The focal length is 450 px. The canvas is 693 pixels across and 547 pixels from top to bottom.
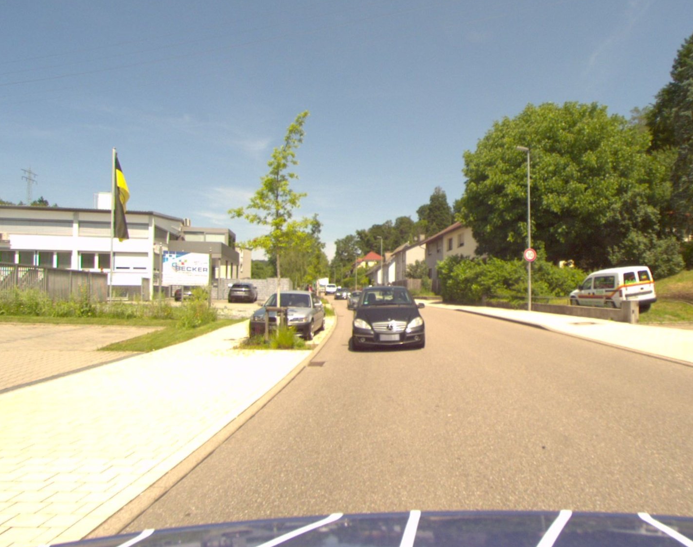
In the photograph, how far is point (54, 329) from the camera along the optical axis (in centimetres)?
1608

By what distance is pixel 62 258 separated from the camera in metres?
39.7

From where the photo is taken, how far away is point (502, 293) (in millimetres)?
24672

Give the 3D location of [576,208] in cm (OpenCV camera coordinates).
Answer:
(1402, -392, 2500)

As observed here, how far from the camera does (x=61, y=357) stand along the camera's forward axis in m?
10.7

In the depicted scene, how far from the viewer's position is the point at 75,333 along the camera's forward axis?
1536cm

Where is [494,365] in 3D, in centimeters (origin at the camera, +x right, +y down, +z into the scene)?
(310, 188, 868)

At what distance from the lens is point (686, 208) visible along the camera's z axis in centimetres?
2232

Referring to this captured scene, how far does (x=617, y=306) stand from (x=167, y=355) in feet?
49.6

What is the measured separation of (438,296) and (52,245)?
30.0 meters

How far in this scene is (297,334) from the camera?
11.2 m

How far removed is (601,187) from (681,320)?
12707 millimetres

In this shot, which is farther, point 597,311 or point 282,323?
point 597,311

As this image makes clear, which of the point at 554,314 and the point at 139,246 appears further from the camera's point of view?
the point at 139,246

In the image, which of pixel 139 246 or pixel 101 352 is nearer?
pixel 101 352

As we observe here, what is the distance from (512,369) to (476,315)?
1415 cm

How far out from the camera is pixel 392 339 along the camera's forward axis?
10.3 metres

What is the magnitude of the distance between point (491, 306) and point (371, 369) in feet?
61.3

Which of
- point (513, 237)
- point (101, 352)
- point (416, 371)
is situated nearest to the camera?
point (416, 371)

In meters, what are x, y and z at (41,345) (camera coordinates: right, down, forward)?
(-7.52, 1.85, 12.68)

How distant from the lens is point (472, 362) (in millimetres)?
9186

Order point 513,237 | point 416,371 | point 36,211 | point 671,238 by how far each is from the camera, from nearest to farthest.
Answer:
point 416,371 → point 671,238 → point 513,237 → point 36,211

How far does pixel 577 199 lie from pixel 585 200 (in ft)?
1.77
